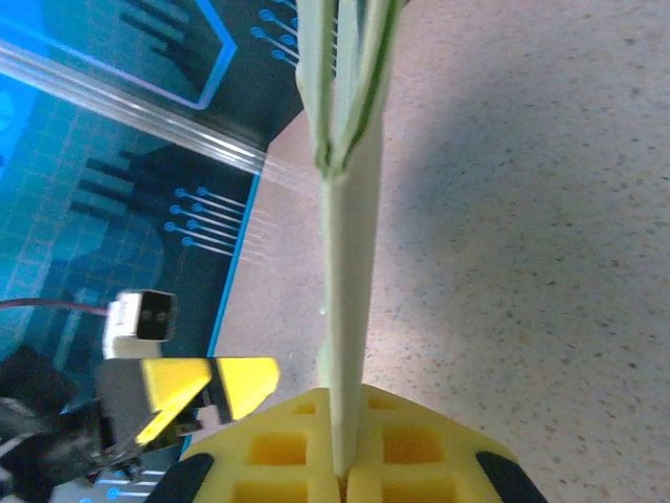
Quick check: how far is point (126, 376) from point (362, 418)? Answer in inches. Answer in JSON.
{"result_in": 10}
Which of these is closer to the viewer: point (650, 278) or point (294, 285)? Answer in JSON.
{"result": "point (650, 278)"}
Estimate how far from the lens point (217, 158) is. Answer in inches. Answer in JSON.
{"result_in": 34}
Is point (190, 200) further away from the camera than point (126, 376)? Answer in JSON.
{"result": true}
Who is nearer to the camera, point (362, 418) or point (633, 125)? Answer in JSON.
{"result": "point (362, 418)"}
